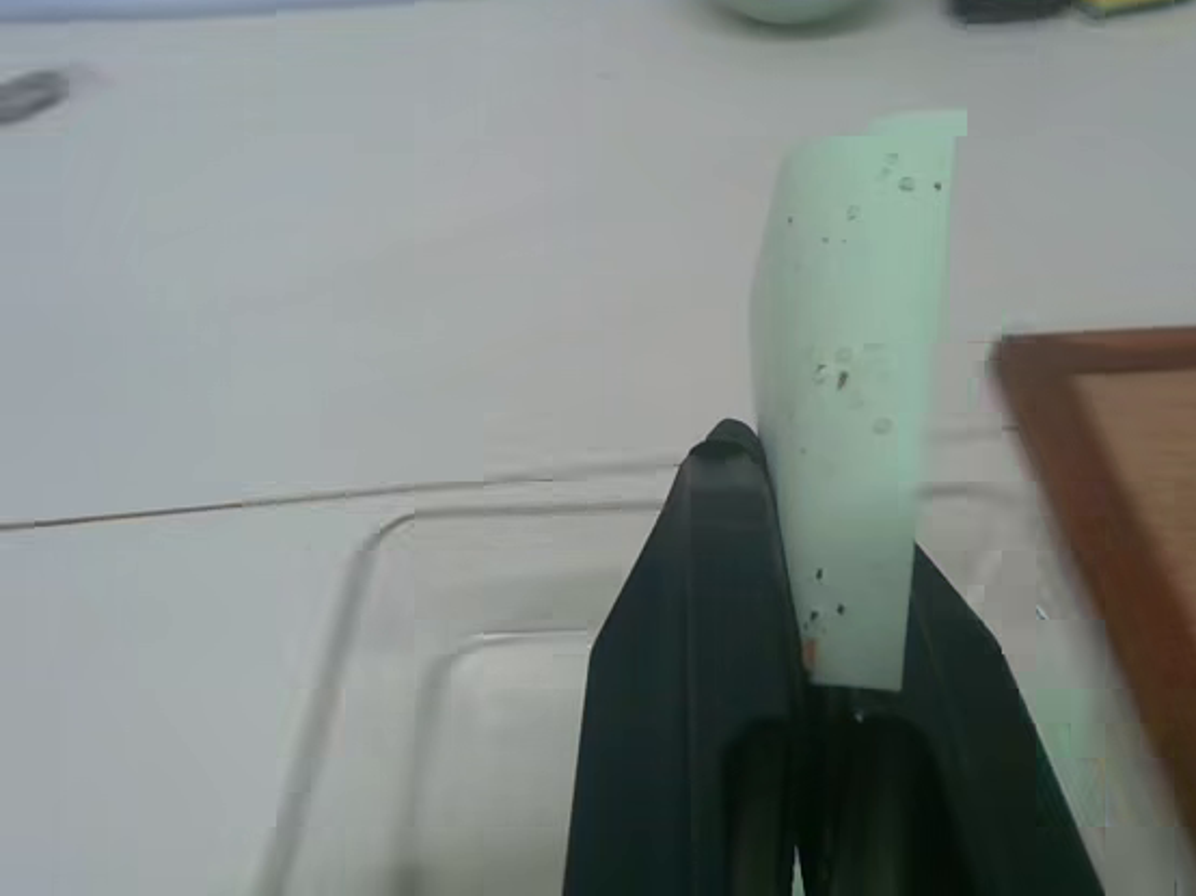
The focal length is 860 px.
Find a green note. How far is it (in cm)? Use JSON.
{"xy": [858, 378], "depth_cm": 6.8}
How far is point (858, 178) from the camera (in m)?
0.07
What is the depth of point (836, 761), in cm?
6.0
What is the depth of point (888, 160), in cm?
7.1
